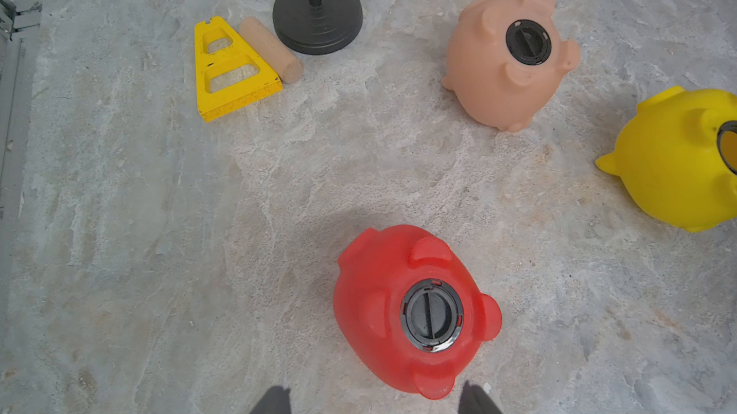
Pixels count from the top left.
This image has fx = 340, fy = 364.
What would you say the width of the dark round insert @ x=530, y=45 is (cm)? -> 4.4 centimeters
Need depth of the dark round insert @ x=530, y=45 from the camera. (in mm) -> 313 millimeters
